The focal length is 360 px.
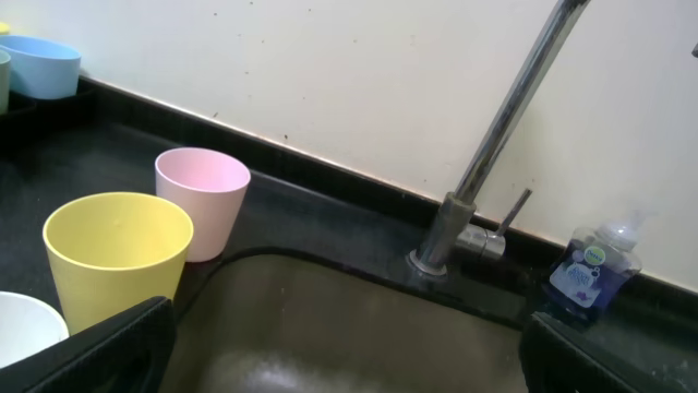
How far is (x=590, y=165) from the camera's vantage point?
0.477 meters

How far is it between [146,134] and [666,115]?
686 mm

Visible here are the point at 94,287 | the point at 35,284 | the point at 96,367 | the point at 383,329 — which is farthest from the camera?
the point at 383,329

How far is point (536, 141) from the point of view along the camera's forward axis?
0.470m

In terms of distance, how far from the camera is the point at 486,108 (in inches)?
18.18

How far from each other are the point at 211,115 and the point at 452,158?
0.342m

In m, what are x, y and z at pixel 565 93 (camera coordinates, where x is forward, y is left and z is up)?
(0.442, -0.272, 0.133)

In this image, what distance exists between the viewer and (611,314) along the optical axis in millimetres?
481

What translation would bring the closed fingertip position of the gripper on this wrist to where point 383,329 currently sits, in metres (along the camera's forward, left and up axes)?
(0.268, -0.036, -0.098)

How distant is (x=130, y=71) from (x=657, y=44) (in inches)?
25.90

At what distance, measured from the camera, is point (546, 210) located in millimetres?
510

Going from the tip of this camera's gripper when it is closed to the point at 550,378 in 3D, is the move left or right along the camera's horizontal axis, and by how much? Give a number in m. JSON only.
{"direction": "right", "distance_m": 0.048}

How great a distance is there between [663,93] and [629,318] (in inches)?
11.78

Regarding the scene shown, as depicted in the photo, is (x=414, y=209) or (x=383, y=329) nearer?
(x=383, y=329)

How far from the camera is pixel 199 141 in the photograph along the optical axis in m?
0.504

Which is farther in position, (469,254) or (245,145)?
(245,145)

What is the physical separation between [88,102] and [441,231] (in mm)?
486

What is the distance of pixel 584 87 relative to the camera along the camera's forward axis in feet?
1.436

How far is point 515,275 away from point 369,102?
312 millimetres

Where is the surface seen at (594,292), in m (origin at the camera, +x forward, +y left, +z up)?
(0.447, -0.312, -0.116)

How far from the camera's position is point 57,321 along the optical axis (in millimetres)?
237

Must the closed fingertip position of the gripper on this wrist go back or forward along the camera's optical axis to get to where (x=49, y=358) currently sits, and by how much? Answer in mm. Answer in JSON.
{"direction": "back", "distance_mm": 38}

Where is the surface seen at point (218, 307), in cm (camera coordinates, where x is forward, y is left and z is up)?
(32.1, 11.6, -9.7)

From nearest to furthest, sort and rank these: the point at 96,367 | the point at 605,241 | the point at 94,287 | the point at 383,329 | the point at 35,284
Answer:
1. the point at 96,367
2. the point at 94,287
3. the point at 35,284
4. the point at 383,329
5. the point at 605,241

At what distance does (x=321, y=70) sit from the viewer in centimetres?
46.0

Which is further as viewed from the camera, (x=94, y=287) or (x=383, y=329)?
(x=383, y=329)

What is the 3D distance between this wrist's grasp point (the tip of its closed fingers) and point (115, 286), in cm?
16.4
